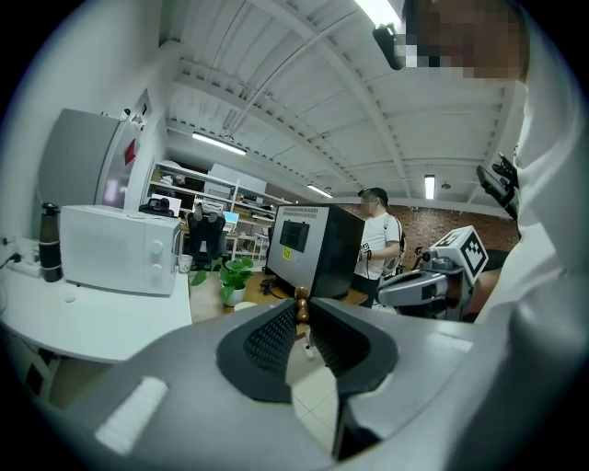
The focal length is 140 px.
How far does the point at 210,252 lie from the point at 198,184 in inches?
139.69

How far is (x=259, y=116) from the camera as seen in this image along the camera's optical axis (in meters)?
1.816

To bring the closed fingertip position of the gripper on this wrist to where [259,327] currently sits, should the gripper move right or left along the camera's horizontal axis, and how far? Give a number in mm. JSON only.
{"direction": "left", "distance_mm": 28}

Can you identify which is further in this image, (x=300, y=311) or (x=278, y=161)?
(x=278, y=161)

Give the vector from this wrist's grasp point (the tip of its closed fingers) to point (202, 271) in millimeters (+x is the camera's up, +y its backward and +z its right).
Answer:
(-80, -319, -344)

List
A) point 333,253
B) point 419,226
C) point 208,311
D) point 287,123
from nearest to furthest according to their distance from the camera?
point 208,311, point 333,253, point 287,123, point 419,226

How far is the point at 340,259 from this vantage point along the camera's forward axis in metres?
0.653

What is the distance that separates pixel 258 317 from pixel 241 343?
0.023 meters

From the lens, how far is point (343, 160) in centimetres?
298.7

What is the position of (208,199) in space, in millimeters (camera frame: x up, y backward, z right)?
(792, -2758, -1999)

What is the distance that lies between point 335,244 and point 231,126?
321.4 centimetres

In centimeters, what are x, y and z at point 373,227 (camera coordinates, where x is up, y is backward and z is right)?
(5.2, -99.7, 58.2)

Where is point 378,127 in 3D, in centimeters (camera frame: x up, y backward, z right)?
(149.8, -149.4, 112.9)

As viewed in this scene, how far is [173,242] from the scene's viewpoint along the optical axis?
1.270ft

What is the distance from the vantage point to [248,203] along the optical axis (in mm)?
3483

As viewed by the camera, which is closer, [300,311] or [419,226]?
[300,311]

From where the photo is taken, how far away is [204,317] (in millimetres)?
379

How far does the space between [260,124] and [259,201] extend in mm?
2294

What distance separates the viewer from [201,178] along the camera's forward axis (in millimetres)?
2764

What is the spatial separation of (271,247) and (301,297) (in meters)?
0.742

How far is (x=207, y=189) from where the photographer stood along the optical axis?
3.824 meters

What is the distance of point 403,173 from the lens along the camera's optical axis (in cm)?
243.9

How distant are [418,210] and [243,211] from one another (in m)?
4.897

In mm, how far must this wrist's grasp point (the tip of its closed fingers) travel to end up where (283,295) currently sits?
645

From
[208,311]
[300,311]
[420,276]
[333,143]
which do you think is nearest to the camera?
[300,311]

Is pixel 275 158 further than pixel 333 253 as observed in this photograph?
Yes

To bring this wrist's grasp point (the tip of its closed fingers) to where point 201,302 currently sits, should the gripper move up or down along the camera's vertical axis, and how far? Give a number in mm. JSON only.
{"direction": "down", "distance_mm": 214}
